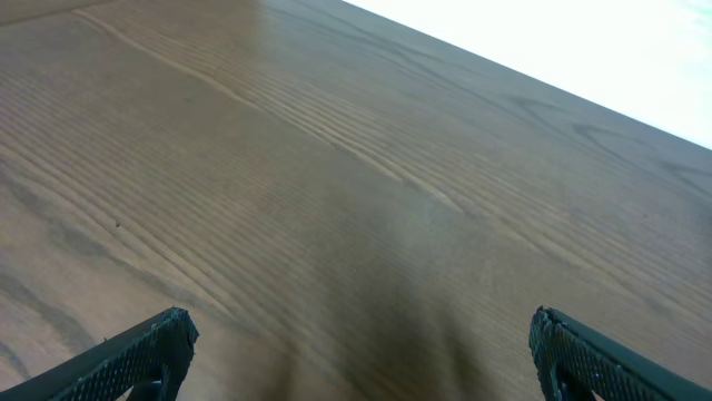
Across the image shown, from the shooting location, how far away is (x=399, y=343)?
0.760 feet

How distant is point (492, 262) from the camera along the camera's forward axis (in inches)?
11.44

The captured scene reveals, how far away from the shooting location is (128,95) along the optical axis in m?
0.349

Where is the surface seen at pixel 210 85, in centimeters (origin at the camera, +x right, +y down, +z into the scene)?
(-15.8, -12.4, 38.5)

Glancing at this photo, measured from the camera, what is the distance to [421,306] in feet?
0.825

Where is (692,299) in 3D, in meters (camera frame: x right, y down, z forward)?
(0.283, 0.083, 0.303)

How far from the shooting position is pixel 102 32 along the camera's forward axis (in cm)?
41.6

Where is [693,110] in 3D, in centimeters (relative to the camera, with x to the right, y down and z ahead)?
(45.0, -12.1, 47.9)

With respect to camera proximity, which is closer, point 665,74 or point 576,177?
point 576,177

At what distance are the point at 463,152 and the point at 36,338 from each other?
14.44 inches

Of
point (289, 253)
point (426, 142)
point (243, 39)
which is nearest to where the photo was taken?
point (289, 253)

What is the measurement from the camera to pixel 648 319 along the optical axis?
11.04 inches

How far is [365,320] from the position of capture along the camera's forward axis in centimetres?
23.8

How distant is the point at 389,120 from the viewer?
15.67 inches

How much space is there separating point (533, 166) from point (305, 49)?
0.318 m

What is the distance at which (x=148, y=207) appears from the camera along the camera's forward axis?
0.266 metres

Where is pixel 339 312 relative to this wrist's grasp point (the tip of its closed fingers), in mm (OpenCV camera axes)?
(-11, 40, 143)

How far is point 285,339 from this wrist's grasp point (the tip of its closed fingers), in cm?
14.2

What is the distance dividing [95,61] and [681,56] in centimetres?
69.0

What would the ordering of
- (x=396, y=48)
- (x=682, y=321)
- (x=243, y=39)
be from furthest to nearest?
1. (x=396, y=48)
2. (x=243, y=39)
3. (x=682, y=321)

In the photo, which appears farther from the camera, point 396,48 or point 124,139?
point 396,48

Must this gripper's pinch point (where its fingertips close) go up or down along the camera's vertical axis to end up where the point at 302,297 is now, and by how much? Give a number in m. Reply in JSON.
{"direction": "down", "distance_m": 0.031}

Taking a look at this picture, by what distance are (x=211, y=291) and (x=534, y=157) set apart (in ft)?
1.161

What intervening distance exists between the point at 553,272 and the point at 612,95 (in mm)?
365

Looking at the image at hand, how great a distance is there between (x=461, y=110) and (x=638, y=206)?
21.5 cm

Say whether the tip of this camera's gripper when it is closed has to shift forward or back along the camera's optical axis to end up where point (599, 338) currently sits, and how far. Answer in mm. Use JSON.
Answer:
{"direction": "back", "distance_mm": 21}

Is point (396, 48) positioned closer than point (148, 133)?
No
